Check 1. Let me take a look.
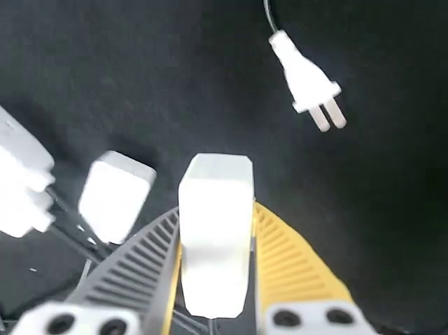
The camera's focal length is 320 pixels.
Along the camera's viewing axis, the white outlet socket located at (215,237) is 11 cm out.
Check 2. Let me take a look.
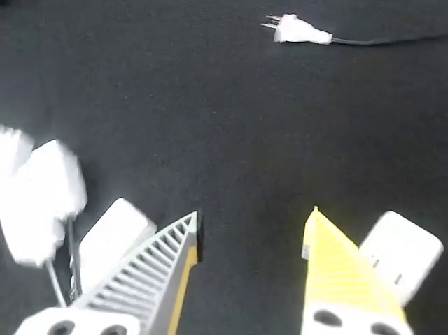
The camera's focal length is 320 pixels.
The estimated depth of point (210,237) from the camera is 21 cm.
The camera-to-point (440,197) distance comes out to 19 cm.
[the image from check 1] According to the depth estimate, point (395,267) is 21 cm from the camera.
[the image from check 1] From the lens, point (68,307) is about 7 cm away.
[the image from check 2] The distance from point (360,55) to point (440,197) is 12 cm.
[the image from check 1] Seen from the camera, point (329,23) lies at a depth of 16 cm.
